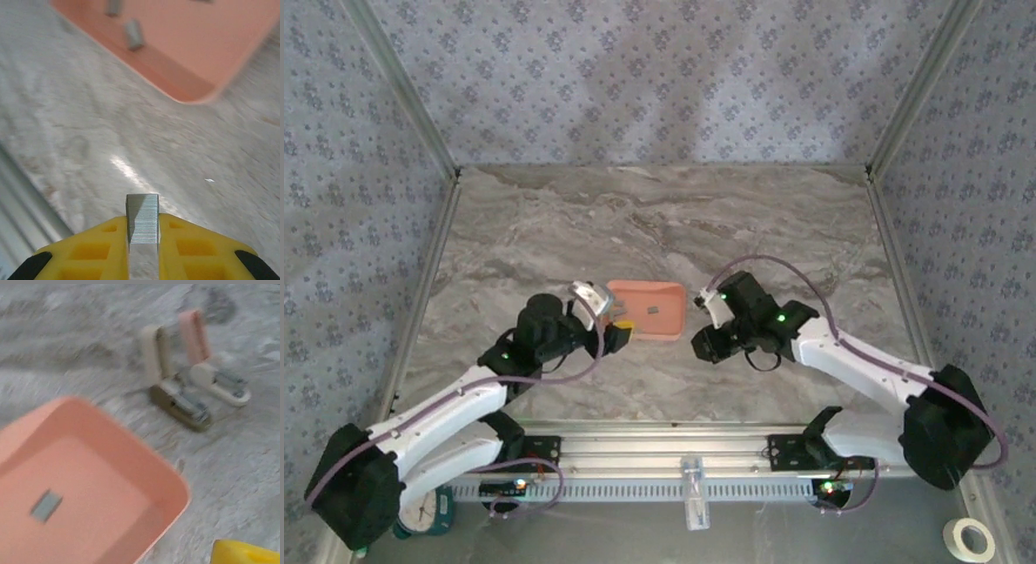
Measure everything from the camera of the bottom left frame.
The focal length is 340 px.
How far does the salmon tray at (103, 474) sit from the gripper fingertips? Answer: ~19.1 cm
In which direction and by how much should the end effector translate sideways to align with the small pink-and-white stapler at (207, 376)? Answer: 11.0 cm to the right
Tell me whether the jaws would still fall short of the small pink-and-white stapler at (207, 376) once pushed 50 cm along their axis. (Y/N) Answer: N
